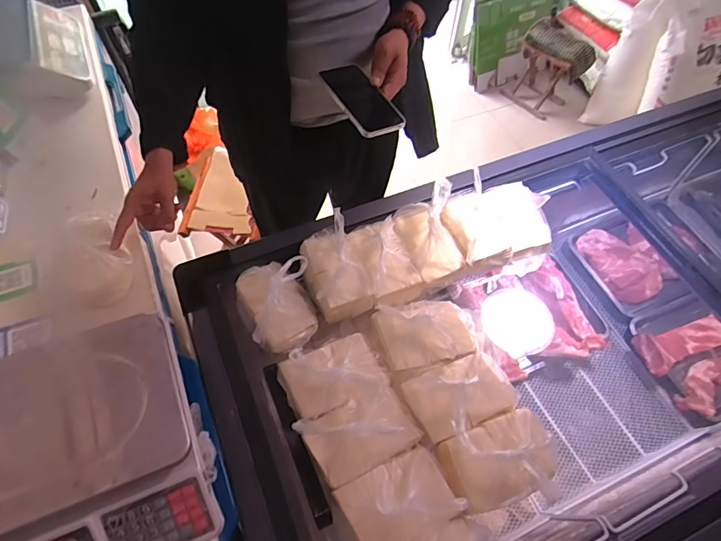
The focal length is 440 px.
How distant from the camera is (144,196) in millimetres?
728

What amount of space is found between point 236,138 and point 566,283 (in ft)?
3.155

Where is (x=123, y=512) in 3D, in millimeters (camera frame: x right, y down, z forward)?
(-293, 299, 528)

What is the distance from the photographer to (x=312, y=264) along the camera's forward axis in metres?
0.854

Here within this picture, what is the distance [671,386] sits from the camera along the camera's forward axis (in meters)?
1.154

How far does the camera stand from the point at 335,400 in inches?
27.68

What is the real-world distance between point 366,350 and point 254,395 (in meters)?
0.216

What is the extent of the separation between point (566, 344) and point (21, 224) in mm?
1249

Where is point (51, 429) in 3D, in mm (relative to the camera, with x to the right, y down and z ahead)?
(-400, 206, 556)

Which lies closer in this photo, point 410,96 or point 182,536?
point 182,536

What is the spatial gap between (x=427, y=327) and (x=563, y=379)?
2.085ft

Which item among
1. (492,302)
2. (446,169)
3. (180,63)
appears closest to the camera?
(180,63)

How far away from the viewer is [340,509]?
2.064ft

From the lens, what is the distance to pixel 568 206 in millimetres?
1317

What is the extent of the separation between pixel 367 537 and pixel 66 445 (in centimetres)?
41.9

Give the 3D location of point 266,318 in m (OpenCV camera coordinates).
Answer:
(-0.164, 0.085, 0.761)

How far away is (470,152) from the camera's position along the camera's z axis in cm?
260.7

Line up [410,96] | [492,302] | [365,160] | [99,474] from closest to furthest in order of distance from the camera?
[99,474]
[410,96]
[365,160]
[492,302]

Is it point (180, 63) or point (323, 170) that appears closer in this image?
point (180, 63)

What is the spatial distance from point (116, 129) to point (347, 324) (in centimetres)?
73.3

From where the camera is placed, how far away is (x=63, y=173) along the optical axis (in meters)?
0.947

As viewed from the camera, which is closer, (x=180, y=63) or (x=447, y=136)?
(x=180, y=63)

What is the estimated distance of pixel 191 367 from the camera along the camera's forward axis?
747 millimetres
